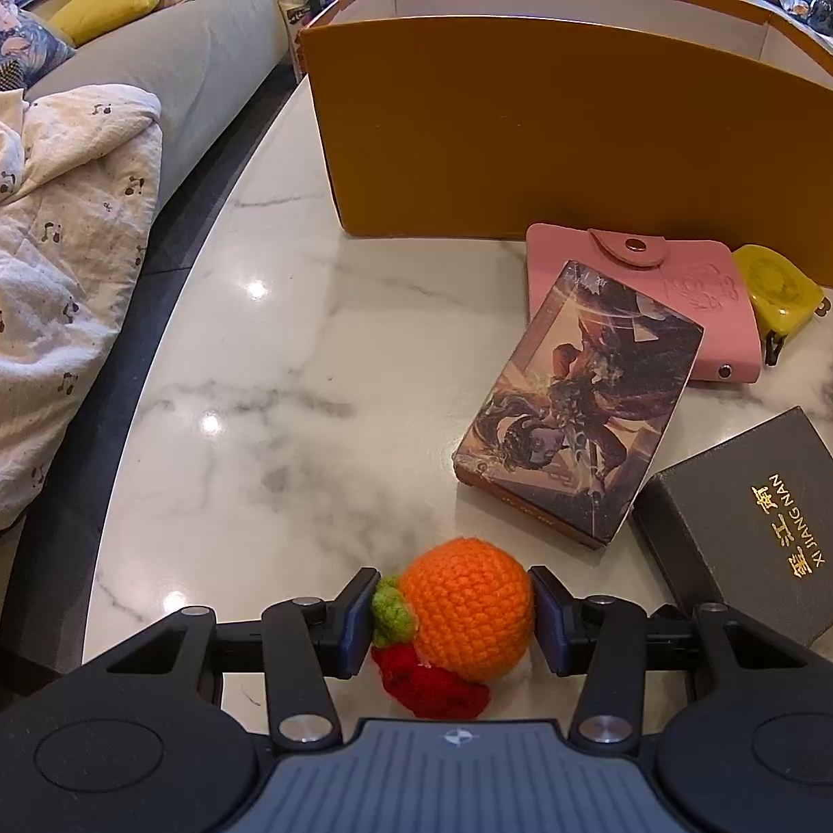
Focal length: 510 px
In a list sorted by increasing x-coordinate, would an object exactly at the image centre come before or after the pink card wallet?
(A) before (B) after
A
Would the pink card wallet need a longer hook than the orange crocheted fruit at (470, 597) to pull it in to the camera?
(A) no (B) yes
B
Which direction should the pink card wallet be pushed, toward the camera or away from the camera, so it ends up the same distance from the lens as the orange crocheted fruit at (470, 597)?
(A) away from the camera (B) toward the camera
B
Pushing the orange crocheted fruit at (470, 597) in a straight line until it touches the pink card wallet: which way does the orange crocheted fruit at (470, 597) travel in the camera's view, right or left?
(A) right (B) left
A
